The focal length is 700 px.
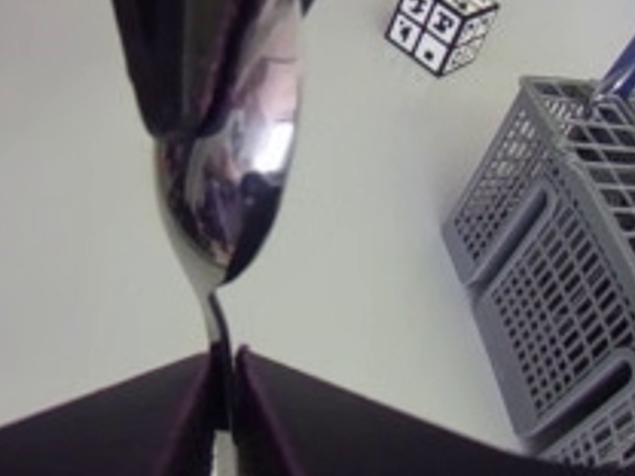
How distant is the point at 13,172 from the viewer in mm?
360

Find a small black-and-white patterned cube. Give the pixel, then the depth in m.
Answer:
(444, 22), 0.520 m

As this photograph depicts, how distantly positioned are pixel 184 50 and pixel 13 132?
349 millimetres

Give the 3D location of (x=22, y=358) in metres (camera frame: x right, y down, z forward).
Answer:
(-0.133, 0.057, 0.294)

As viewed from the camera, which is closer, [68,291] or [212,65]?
[212,65]

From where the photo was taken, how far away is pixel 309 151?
444mm

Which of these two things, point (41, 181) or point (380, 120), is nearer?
point (41, 181)

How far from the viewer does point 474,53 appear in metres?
0.57

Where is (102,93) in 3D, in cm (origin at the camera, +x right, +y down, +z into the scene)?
(-13.7, -9.2, 42.2)

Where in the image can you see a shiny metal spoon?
(230, 163)

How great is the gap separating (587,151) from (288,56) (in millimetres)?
282

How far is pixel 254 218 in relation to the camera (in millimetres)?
78

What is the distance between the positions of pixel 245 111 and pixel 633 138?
325 mm

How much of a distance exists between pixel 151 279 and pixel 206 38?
0.28m

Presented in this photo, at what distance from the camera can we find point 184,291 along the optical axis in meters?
0.35

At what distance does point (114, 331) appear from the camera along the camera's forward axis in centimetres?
31.9

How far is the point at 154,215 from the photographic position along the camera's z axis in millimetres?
371

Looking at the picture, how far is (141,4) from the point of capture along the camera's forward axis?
0.265 feet

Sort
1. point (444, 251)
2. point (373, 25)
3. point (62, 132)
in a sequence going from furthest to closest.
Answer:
point (373, 25) → point (444, 251) → point (62, 132)
